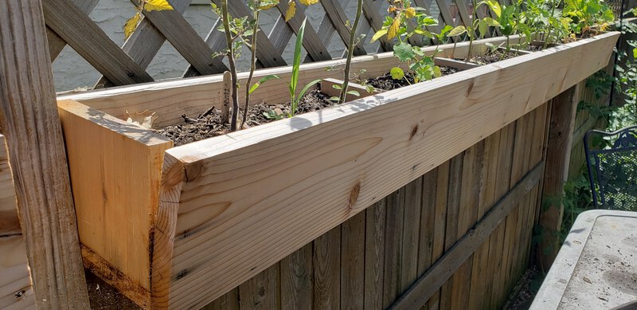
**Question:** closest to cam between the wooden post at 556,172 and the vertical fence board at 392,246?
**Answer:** the vertical fence board

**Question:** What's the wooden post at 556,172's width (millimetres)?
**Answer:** around 93 millimetres

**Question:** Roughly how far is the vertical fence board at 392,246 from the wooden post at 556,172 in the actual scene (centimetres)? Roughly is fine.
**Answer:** around 153 centimetres

